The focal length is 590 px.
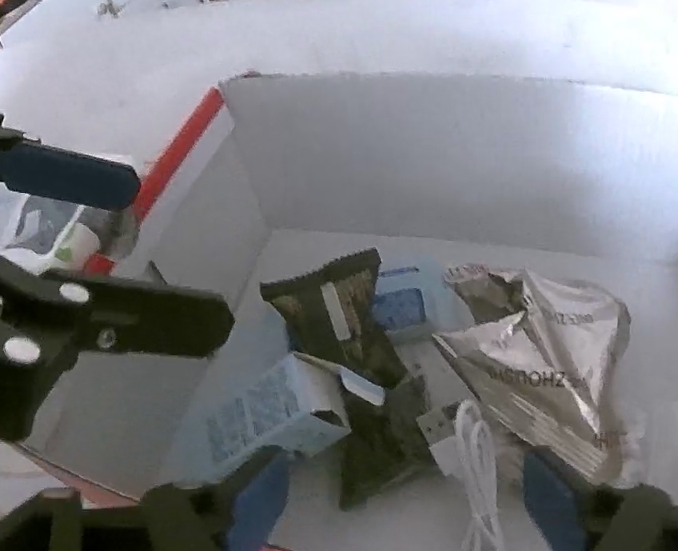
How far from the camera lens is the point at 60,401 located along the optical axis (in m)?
0.20

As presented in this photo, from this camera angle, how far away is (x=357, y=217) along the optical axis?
33.2 centimetres

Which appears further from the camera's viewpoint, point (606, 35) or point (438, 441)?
point (606, 35)

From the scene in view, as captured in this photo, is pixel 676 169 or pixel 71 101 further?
pixel 71 101

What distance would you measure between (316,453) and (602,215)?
0.581ft

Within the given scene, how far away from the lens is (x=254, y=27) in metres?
0.55

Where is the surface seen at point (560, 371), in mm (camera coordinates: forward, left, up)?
(206, -81, -35)

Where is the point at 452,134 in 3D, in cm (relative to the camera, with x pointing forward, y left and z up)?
(26.7, -5.2, 6.6)

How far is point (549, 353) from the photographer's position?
0.684 ft

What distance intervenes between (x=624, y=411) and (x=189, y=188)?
0.726 feet

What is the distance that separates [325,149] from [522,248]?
4.57 inches

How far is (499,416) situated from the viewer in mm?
211

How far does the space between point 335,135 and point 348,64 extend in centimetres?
20.7

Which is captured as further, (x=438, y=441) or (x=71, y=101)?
(x=71, y=101)

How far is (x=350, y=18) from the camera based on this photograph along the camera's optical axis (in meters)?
0.52

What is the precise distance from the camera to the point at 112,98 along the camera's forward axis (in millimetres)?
527

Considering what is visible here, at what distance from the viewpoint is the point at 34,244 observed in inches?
13.85

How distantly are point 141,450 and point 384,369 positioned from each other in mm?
117

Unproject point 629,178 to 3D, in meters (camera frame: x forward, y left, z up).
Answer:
(0.248, -0.133, 0.047)

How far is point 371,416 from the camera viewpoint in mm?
229

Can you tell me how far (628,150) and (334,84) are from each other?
0.450 feet

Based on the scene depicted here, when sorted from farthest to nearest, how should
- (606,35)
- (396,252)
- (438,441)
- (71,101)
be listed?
(71,101) > (606,35) > (396,252) > (438,441)

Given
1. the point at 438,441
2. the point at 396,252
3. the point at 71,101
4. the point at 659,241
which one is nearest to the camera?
the point at 438,441
